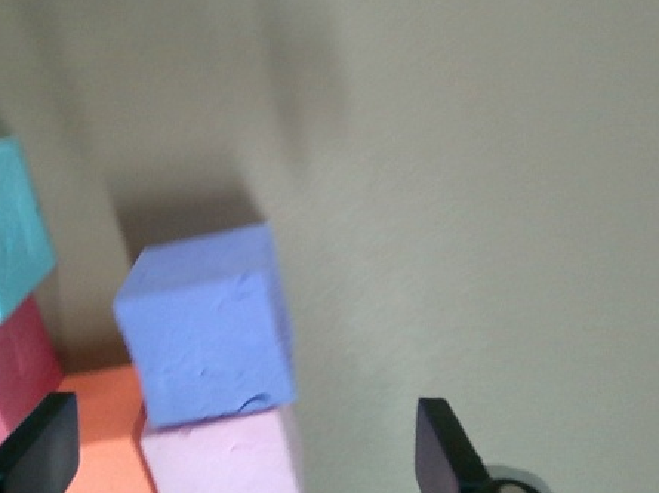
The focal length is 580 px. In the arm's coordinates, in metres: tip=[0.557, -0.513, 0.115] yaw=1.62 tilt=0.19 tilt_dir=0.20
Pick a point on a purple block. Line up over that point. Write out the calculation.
Purple block: pixel (205, 323)
Spot straight below the gripper: (252, 322)
Error right in the picture ≈ -0.018 m
Error up in the picture ≈ 0.001 m
Picture right, in the arm's axes = (cos(yaw), sin(yaw)) = (cos(1.62), sin(1.62)) = (-0.049, 0.999)
Picture up, in the arm's axes = (-sin(yaw), cos(yaw)) = (-0.999, -0.049)
Move = error right · picture right + error up · picture up = -0.018 · (-0.049, 0.999) + 0.001 · (-0.999, -0.049) = (0.000, -0.018) m
New position = tip + move = (0.557, -0.513) + (0.000, -0.018) = (0.557, -0.531) m
Length of the move = √(0.000² + (-0.018)²) = 0.018 m
Lined up to begin with (within 0.02 m)? 0.018 < 0.02, so yes
